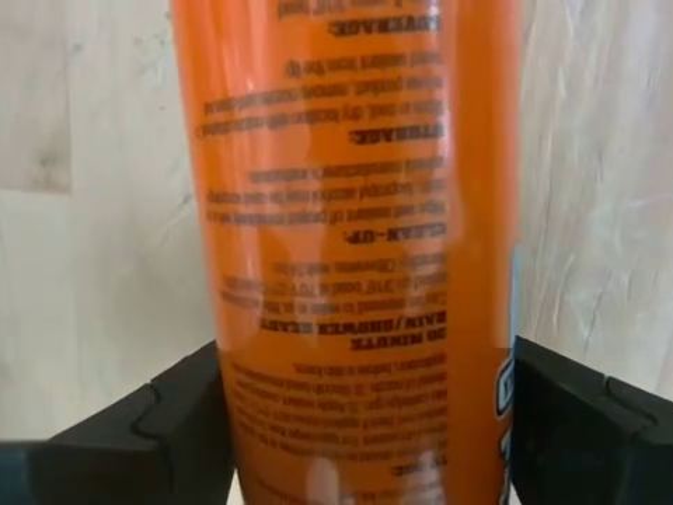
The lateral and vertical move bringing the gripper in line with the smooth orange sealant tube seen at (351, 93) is 1 centimeter left and 6 centimeters up.
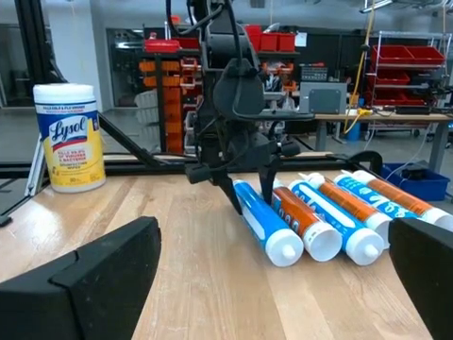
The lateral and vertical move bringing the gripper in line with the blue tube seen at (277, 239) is 3 centimeters right and 16 centimeters down.
